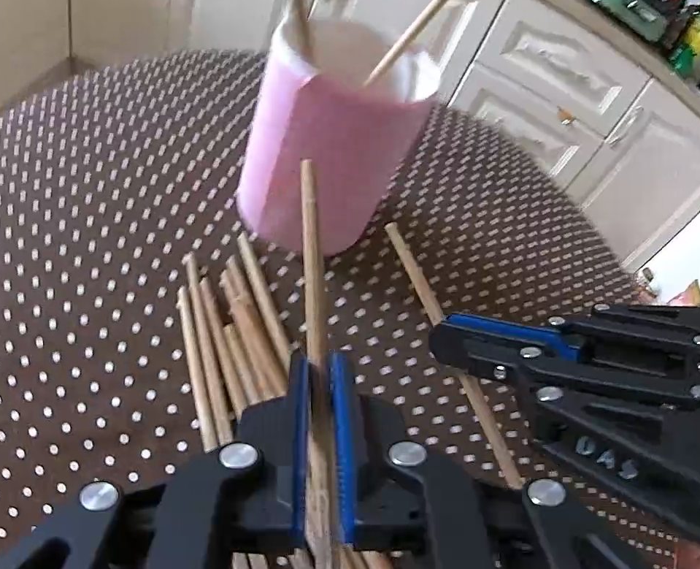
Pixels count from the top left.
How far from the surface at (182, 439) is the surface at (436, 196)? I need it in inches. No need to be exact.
9 in
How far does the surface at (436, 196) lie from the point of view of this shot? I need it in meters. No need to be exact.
0.31 m
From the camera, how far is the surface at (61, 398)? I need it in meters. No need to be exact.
0.16 m
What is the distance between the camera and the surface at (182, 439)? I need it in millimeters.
169 mm
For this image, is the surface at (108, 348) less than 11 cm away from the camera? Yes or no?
no
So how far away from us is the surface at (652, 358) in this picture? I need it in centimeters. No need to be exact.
13 cm
